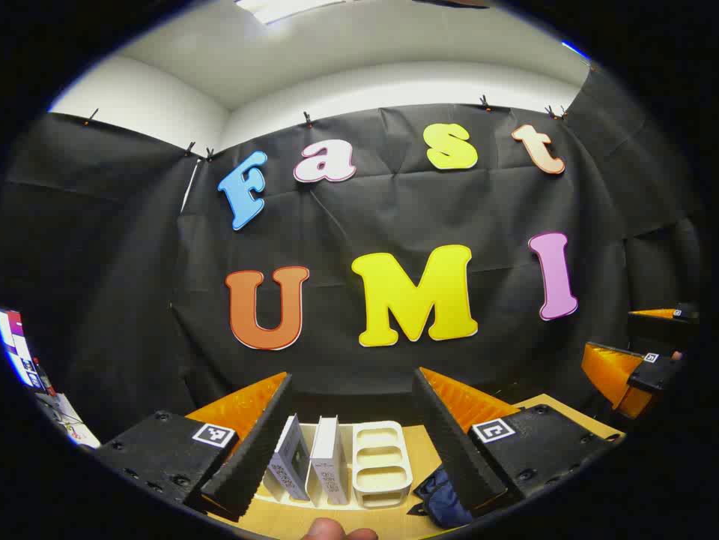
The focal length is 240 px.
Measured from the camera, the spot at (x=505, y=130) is 64.0 centimeters away.
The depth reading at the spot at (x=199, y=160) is 84.9 centimeters.
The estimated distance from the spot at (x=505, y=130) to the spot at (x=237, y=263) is 115.9 centimeters.
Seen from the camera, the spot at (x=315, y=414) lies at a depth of 59.4 centimeters.
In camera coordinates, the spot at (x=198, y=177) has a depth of 82.7 centimeters.
